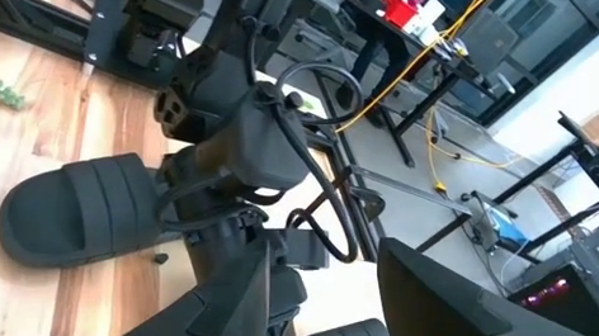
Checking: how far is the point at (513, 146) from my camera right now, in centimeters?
582.3 cm
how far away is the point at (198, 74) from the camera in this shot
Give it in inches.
13.0 in
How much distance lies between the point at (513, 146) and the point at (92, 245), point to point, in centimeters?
634.1 cm
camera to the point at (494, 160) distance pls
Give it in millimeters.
5177 mm
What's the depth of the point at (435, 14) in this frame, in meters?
2.719 m
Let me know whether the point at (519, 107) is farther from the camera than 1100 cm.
No
